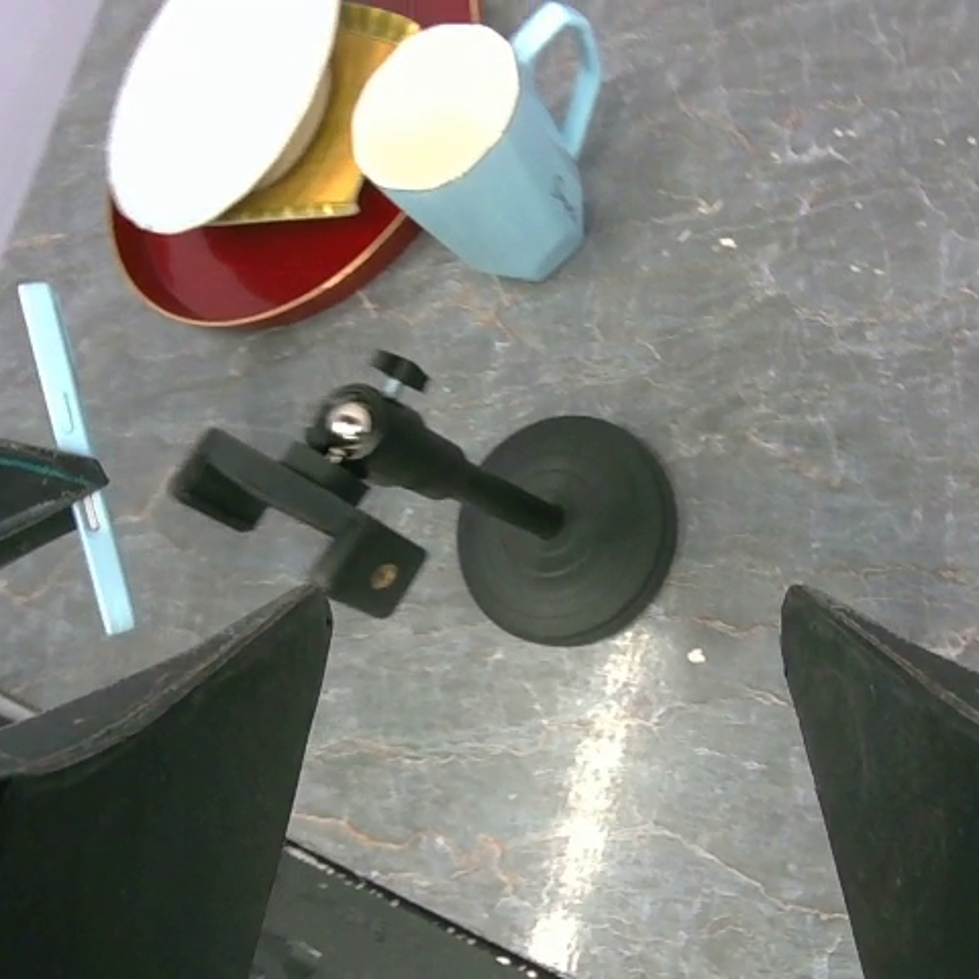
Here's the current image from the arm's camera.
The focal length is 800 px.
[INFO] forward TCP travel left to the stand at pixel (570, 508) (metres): 0.16
